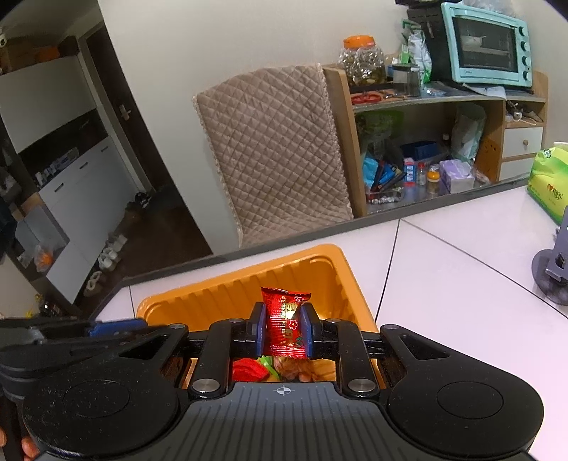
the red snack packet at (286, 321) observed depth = 13.9 cm
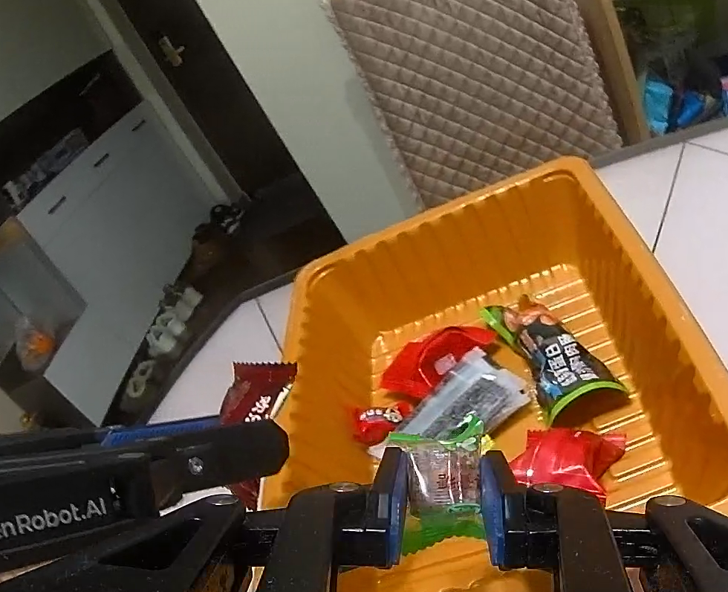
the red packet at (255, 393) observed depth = 20.1 cm
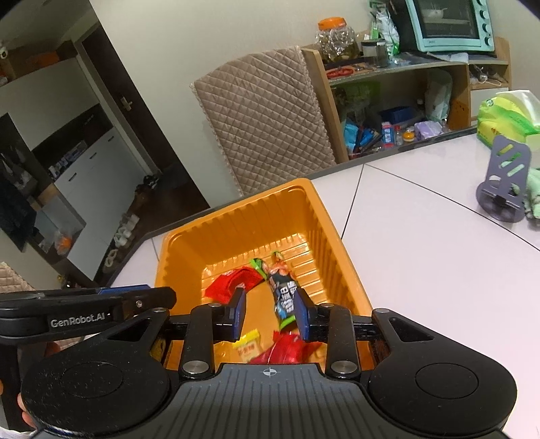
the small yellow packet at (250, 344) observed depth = 24.5 cm
